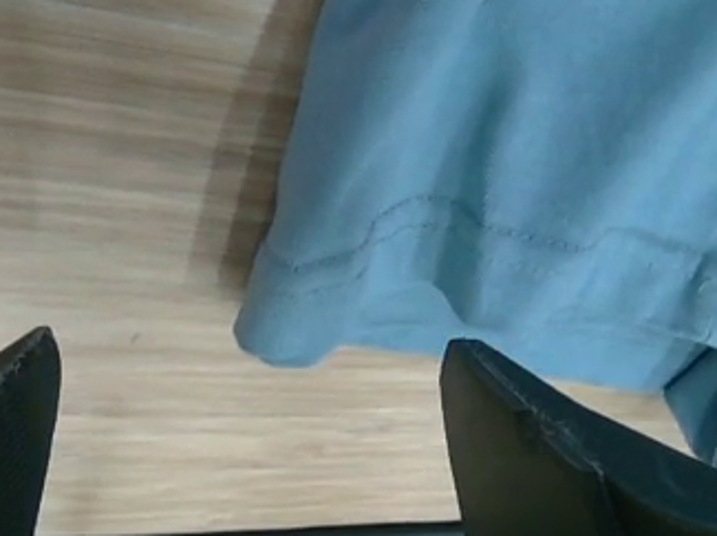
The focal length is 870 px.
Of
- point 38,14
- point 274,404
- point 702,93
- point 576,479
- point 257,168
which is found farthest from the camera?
point 274,404

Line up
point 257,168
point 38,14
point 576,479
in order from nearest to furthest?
point 576,479 → point 38,14 → point 257,168

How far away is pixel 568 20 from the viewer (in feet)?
0.585

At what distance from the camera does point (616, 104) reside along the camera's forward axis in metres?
0.188

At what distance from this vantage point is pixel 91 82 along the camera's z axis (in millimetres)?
150

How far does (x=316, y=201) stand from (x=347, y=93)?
0.068ft

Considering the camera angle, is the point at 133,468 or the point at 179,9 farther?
the point at 133,468

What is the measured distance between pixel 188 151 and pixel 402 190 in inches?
1.77

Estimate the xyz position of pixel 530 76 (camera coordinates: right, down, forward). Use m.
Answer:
(0.034, -0.039, 0.178)

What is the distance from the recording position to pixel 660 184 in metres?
0.205

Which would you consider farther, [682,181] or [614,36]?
[682,181]

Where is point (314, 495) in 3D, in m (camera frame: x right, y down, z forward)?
(-0.013, 0.063, 0.242)

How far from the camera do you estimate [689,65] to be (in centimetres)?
18.9

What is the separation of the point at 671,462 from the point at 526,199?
0.310ft

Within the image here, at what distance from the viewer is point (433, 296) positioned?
0.201 metres

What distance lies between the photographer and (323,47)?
157mm

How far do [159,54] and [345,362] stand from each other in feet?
0.309

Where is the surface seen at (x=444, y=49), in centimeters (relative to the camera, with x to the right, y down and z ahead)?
(1.6, -4.0, 16.1)

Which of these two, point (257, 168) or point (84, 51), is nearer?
point (84, 51)

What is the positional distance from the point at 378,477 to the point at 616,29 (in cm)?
13.5

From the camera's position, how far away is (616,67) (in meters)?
0.186

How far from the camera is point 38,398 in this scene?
0.133 m

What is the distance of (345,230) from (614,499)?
0.301 feet
